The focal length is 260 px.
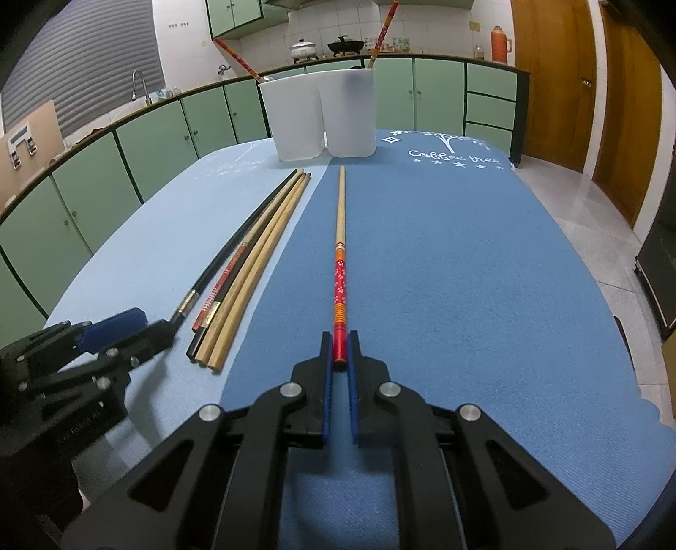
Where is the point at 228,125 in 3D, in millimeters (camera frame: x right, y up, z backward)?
(-831, 1141, -1583)

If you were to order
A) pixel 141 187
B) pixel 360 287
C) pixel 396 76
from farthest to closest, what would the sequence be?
pixel 396 76 → pixel 141 187 → pixel 360 287

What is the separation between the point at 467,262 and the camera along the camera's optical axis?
0.159 meters

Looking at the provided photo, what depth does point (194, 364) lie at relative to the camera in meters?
0.124

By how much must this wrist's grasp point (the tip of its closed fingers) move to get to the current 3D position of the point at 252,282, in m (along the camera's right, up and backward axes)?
(-0.057, 0.033, -0.032)

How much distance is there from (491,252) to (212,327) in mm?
192

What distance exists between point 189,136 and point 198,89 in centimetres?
35.9

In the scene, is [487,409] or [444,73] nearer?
[487,409]

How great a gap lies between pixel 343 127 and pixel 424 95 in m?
1.671

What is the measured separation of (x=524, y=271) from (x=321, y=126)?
11.81 inches

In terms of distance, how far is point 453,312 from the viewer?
0.435ft

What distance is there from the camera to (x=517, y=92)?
109.8cm

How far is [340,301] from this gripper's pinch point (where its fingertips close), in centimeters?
2.7

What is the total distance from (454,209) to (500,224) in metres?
0.044

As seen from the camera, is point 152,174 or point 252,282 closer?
point 252,282

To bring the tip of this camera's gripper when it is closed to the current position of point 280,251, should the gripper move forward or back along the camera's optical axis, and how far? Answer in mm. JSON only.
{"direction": "forward", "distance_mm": 59}

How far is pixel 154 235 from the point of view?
9.68 inches

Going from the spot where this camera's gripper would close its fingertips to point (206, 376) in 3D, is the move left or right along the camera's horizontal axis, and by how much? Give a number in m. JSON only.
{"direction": "left", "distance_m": 0.072}

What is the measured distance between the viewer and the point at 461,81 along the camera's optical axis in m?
1.237

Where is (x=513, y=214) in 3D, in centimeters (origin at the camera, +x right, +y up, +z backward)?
(16.2, 5.7, -19.6)

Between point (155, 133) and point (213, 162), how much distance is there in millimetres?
1232

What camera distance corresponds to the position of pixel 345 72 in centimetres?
23.4

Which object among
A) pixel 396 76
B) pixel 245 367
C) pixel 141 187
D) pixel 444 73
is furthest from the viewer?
pixel 396 76

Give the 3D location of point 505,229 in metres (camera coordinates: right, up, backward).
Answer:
(0.138, 0.039, -0.181)

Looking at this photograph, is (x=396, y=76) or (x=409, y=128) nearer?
(x=396, y=76)

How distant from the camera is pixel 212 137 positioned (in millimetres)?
1474

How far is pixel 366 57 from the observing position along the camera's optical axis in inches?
53.00
